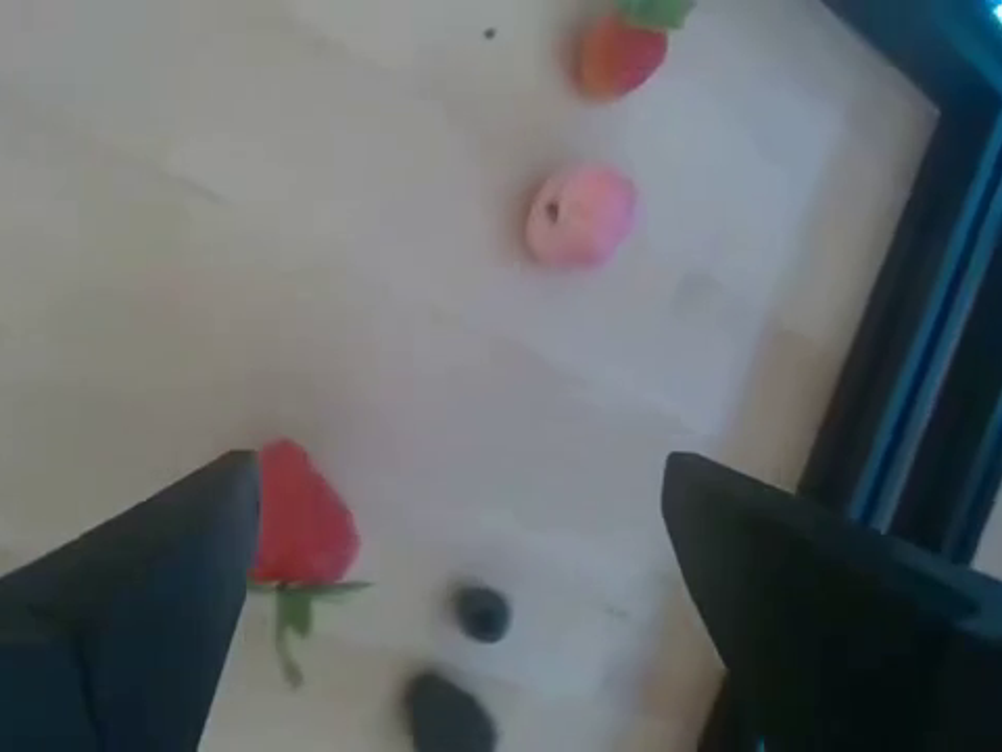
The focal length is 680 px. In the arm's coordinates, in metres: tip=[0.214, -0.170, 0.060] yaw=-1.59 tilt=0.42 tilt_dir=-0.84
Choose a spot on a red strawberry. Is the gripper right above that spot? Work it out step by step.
Red strawberry: pixel (299, 525)
Where the gripper would land: (368, 427)
Error right in the image: about -0.019 m
Error up in the image: about -0.022 m
Image right, in the arm's axes = (cos(yaw), sin(yaw)) = (cos(-1.59), sin(-1.59)) = (-0.019, -1.000)
Image up, in the arm's axes = (-sin(yaw), cos(yaw)) = (1.000, -0.019)
Move = error right * image right + error up * image up = -0.019 * (-0.019, -1.000) + (-0.022) * (1.000, -0.019) = (-0.022, 0.019) m
Goal = tip + move = (0.214, -0.170) + (-0.022, 0.019) = (0.192, -0.151) m
Distance to move = sqrt((-0.022)^2 + 0.019^2) = 0.029 m
Lined up (within 0.02 m)? 0.029 >= 0.02, so no
